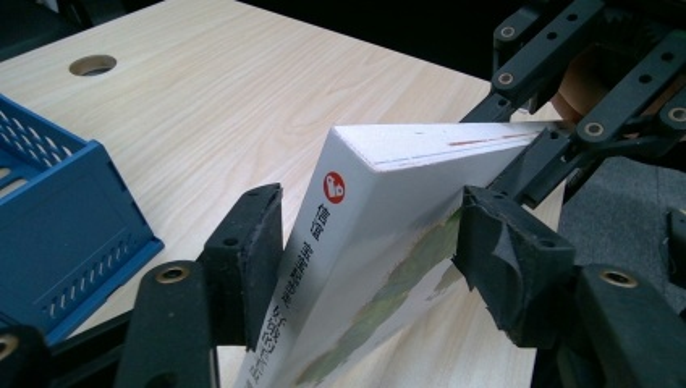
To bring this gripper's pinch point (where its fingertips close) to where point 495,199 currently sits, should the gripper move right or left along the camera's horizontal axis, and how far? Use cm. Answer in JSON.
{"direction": "right", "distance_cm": 2.9}

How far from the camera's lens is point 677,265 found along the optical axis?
1.015 metres

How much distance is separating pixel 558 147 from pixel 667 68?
4.3 cm

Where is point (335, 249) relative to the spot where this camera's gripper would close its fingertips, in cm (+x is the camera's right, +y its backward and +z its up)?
(-1.1, 3.6, -0.5)

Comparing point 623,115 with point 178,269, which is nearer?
point 178,269

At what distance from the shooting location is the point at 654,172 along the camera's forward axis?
134.2 centimetres

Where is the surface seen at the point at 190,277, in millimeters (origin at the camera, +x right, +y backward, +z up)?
(-29, -66, -16)

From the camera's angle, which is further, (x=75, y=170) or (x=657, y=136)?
(x=75, y=170)

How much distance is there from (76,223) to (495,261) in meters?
0.215

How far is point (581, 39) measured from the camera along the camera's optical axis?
0.140 m

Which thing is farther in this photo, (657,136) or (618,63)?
(618,63)

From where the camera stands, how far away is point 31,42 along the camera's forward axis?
33.54 inches

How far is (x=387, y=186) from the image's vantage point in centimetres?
7.0

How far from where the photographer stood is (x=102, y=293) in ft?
0.731

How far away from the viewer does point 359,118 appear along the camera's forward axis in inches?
14.55

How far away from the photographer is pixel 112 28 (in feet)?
1.539

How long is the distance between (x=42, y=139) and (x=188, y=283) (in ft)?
0.784

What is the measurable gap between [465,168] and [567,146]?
0.053 m

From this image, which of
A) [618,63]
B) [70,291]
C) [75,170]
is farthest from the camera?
[70,291]

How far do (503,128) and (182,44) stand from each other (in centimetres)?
45.0

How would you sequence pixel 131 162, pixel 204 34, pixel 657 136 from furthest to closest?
pixel 204 34, pixel 131 162, pixel 657 136

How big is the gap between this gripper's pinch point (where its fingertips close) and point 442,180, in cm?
3.4

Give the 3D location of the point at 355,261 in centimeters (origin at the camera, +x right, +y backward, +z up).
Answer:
(0.3, -8.4, -1.6)

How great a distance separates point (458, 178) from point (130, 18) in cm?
57.1

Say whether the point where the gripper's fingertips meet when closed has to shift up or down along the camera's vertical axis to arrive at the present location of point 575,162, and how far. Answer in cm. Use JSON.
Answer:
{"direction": "up", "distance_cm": 1.9}

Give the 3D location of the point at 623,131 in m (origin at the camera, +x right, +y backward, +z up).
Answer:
(0.094, -0.116, 0.021)

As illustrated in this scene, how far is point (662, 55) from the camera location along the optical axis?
0.119 m
